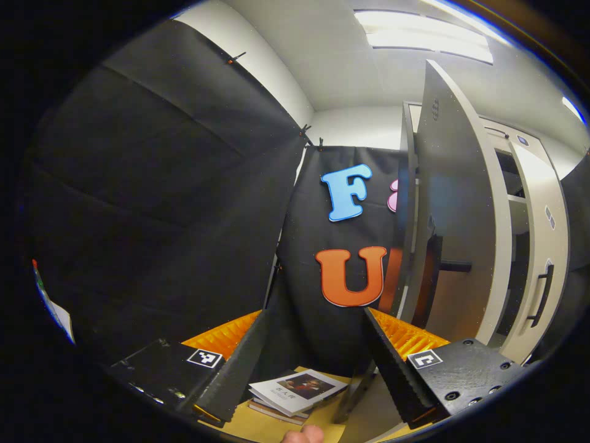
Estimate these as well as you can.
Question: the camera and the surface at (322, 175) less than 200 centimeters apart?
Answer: Yes

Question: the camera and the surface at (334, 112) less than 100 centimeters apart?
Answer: No

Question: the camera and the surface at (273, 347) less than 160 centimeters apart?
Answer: Yes

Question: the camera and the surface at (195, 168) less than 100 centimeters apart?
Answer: Yes

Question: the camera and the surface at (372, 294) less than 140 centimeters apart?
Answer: Yes

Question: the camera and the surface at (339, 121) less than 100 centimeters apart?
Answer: No

